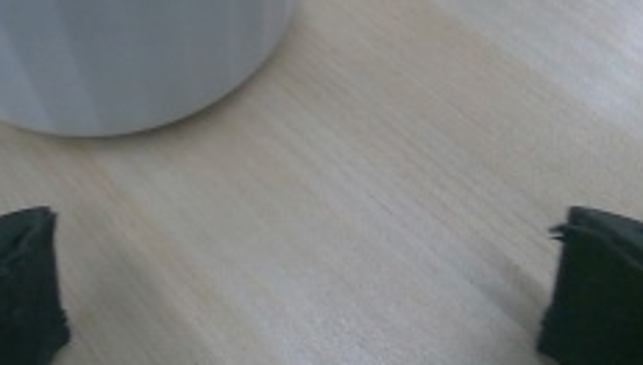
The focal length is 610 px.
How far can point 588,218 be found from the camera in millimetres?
87

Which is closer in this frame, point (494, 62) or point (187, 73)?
point (187, 73)

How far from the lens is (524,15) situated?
14.6 cm

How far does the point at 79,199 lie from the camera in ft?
0.363

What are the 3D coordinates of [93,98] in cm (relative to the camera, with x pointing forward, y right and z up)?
(10.1, -4.0, 1.5)

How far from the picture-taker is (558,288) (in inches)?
3.57

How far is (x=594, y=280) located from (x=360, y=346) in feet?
0.127

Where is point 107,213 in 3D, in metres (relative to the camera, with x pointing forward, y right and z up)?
(0.110, -0.041, -0.006)

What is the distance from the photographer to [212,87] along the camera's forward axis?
4.52 inches

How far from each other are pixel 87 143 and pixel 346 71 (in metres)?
0.057

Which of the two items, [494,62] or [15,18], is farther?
[494,62]

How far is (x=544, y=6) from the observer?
14.8 centimetres

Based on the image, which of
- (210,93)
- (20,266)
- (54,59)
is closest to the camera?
(20,266)

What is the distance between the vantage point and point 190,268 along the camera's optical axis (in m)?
0.107

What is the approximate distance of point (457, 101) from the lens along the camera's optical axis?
5.17 inches

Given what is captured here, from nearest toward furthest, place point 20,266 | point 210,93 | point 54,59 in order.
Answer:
point 20,266, point 54,59, point 210,93

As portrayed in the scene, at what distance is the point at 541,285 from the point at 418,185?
0.028m

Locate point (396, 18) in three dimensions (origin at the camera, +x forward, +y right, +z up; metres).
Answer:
(0.141, 0.016, 0.037)

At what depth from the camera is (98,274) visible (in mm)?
104

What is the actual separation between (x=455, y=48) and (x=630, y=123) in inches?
1.53

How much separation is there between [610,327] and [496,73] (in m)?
0.069

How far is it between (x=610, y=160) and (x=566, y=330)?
0.168 feet

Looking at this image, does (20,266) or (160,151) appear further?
(160,151)
